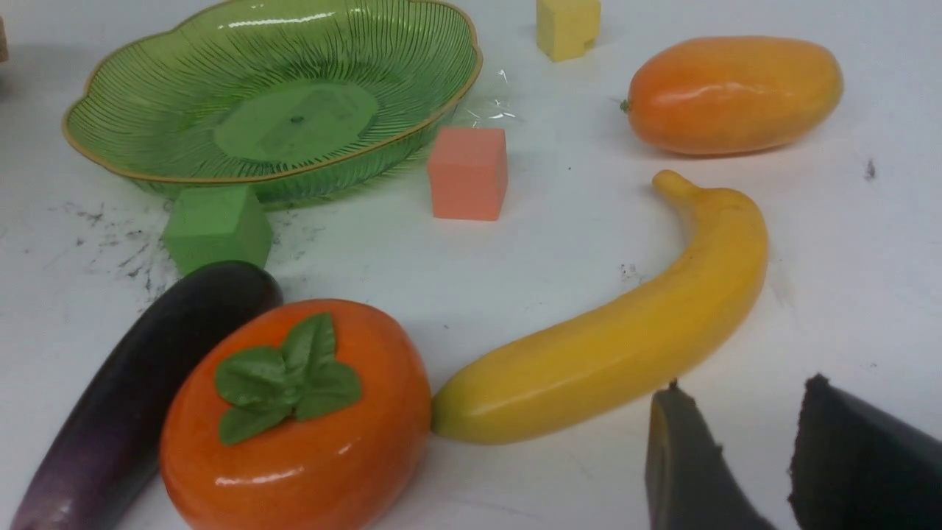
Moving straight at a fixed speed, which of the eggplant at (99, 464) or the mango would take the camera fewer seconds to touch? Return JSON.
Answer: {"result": "the eggplant"}
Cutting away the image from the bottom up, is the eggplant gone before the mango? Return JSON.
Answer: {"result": "yes"}
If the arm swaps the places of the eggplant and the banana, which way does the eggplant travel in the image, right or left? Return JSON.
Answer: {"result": "right"}
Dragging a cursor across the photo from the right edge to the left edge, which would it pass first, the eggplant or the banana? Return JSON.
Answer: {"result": "the banana"}
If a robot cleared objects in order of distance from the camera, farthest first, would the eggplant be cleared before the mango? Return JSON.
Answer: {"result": "no"}
